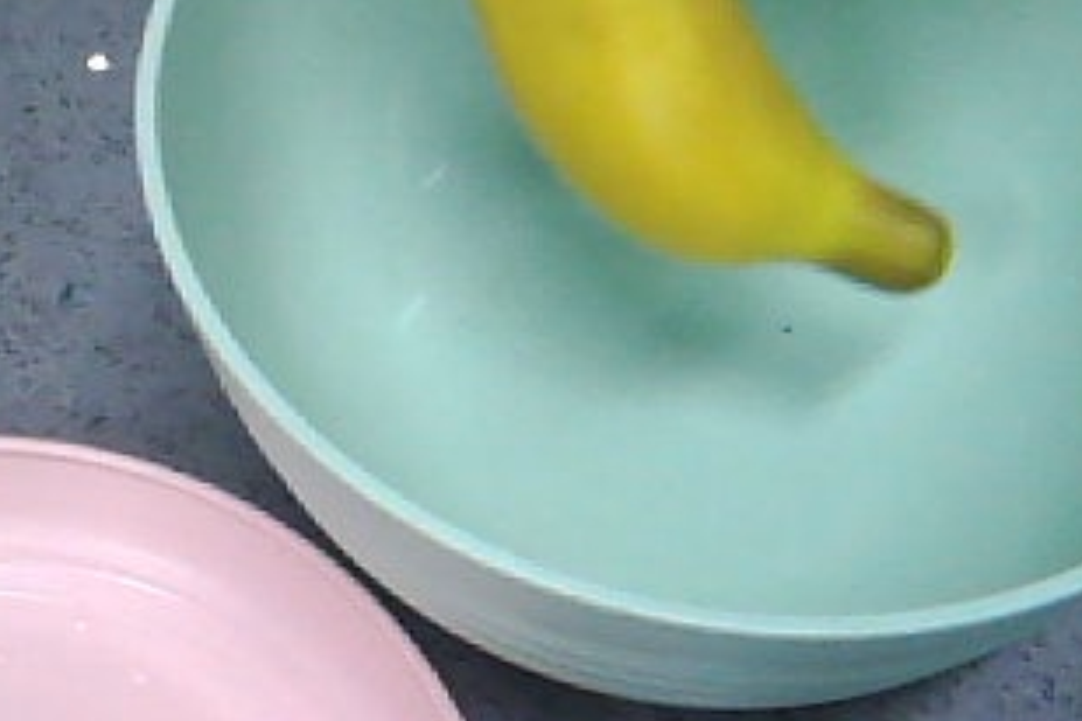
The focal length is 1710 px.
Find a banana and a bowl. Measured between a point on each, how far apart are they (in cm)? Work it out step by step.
Banana: pixel (642, 75), depth: about 26.1 cm
Bowl: pixel (663, 477), depth: about 34.3 cm
Difference across the image: about 5.7 cm
Depth difference = 34.3 - 26.1 = 8.2 cm
Straight-line distance = sqrt(difference across the image^2 + depth difference^2) = sqrt(5.7^2 + 8.2^2) = 10.0 cm
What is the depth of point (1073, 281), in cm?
32.5
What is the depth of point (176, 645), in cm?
32.4
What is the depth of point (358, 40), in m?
0.335
